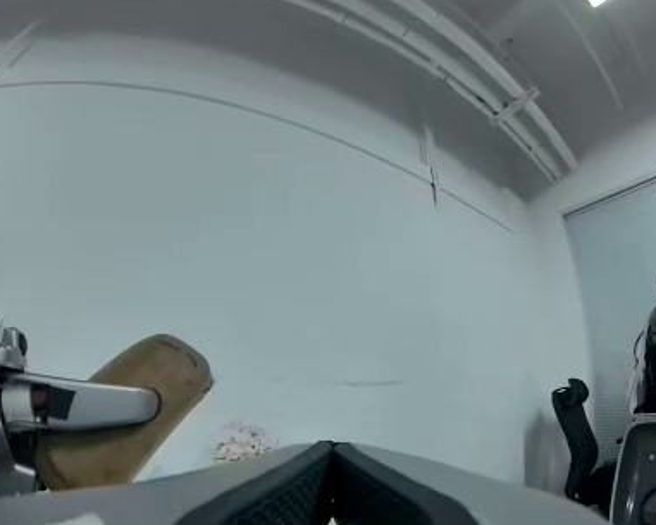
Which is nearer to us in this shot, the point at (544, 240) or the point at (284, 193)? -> The point at (284, 193), it seems.
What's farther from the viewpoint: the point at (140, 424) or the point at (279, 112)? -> I'd go with the point at (279, 112).
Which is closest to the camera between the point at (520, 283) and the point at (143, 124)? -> The point at (143, 124) is closest.
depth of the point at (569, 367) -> About 137.3 centimeters.
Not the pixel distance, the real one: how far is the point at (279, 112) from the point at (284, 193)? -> Around 46.5 centimeters, point to point.
